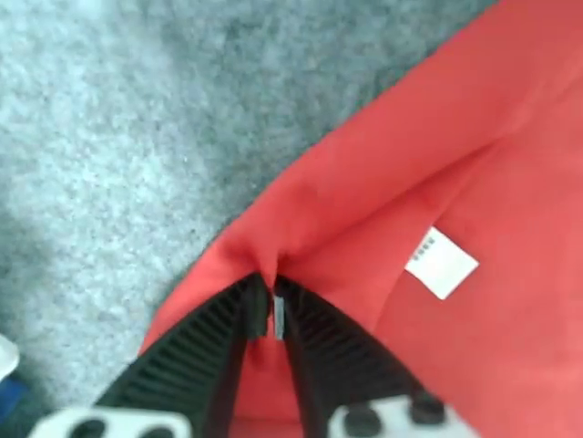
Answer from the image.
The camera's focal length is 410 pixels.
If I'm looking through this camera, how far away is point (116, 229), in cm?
11.8

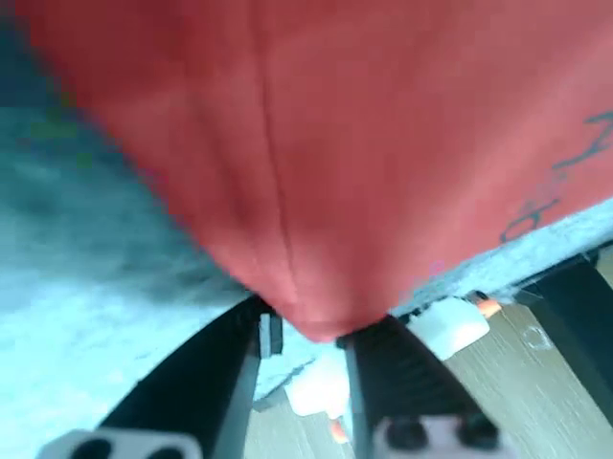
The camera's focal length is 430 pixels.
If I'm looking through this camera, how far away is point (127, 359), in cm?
11.9

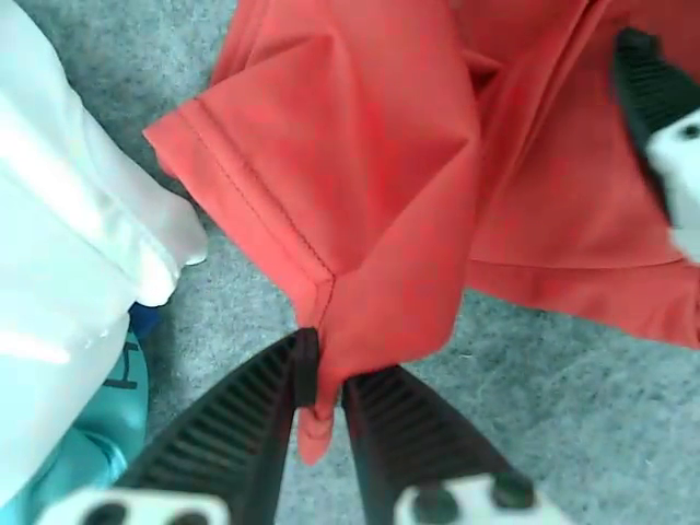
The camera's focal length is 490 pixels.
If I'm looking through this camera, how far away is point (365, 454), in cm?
9.5

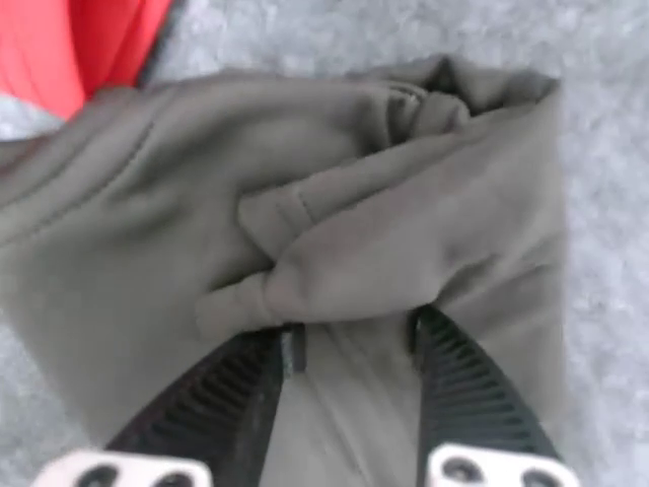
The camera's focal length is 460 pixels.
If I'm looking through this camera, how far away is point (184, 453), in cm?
8.0

